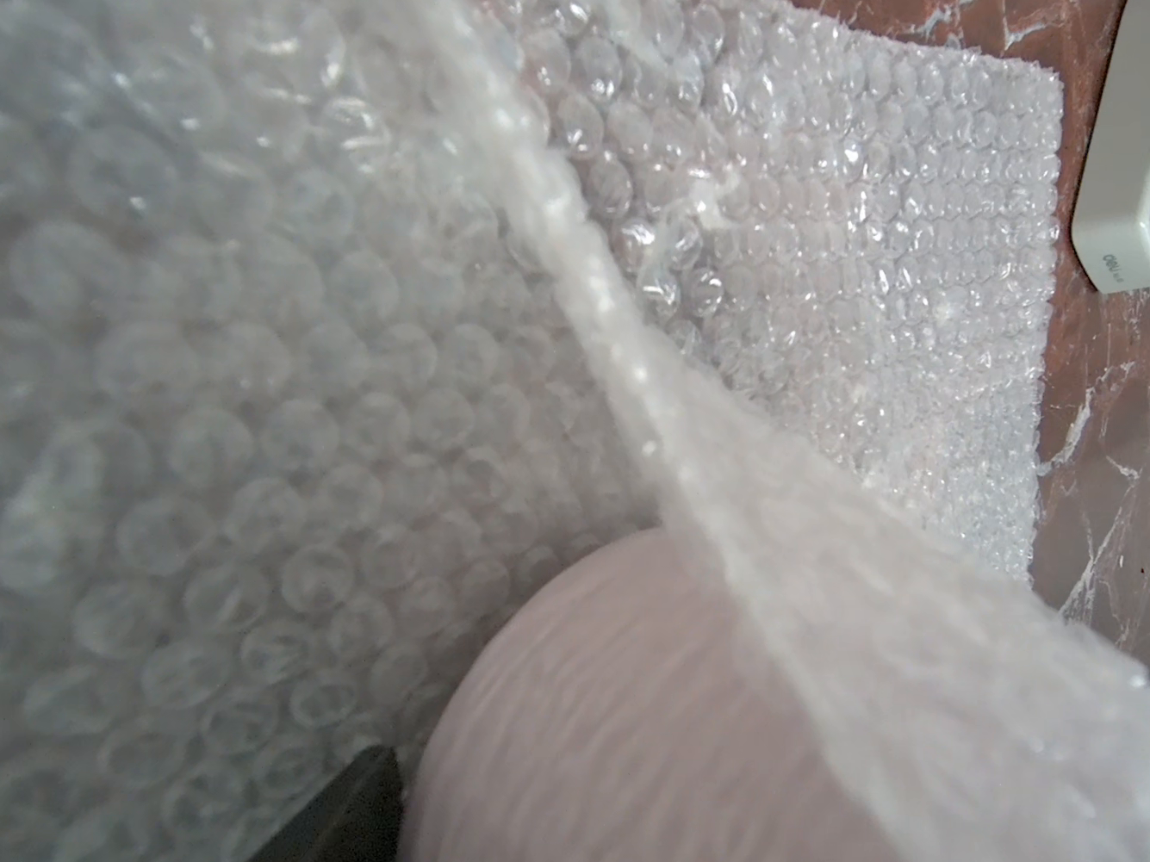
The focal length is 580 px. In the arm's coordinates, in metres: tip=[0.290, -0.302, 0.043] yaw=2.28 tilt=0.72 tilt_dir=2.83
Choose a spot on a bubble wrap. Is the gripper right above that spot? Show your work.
Bubble wrap: at (222, 443)
Going straight down, the gripper lands at: (554, 695)
Offset right in the image ≈ -0.051 m
Offset up in the image ≈ 0.052 m
Image right, in the arm's axes = (cos(yaw), sin(yaw)) = (cos(2.28), sin(2.28)) = (-0.651, 0.759)
Image up, in the arm's axes = (-sin(yaw), cos(yaw)) = (-0.759, -0.651)
Move = offset right × image right + offset up × image up = -0.051 × (-0.651, 0.759) + 0.052 × (-0.759, -0.651) = (-0.006, -0.073) m
Goal = tip + move = (0.290, -0.302) + (-0.006, -0.073) = (0.284, -0.375) m
Distance to move = √((-0.006)² + (-0.073)²) = 0.073 m
Lined up (within 0.02 m)? 0.073 ≥ 0.02, so no
